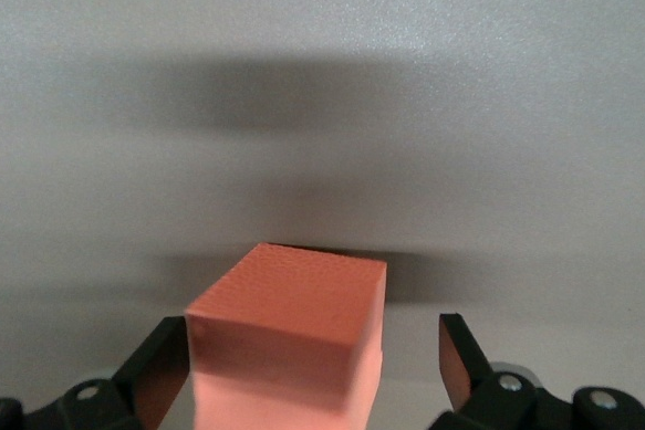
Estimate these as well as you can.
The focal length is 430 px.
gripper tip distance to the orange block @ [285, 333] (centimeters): 3.5
